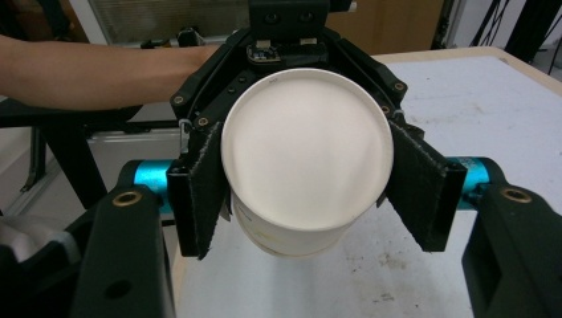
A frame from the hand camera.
how far between the surface at 293,297 and the cup near 305,153
Answer in a sentence.
The Euclidean distance from the surface at 293,297 to the cup near 305,153 measures 16.9 cm.

Taking depth into account, what's the distance between the surface at 143,217 and the surface at 194,225? Answer in a sentence.
Between the surface at 143,217 and the surface at 194,225, the distance is 1.5 cm.

Now find how far the surface at 492,113 is from the surface at 385,206. Answer in a sentence.
The vector from the surface at 385,206 to the surface at 492,113 has a length of 24.4 cm.

Does the surface at 44,186 appear closer to the camera than the cup near 305,153 in this picture?
No

distance from camera to the surface at 293,297? Answer in a sentence.
The camera sees the surface at 293,297 at a depth of 22.4 cm.

What is the depth value of the surface at 194,225? Answer in a sentence.
The surface at 194,225 appears at a camera distance of 7.6 cm.

Depth check: which is nearer the camera, the surface at 284,286 or the surface at 143,217? Answer in a sentence.
Weighing the surface at 284,286 against the surface at 143,217 for camera distance, the nearer is the surface at 143,217.

Say the depth of the surface at 385,206. Answer in a sentence.
The surface at 385,206 has a depth from the camera of 28.4 cm.

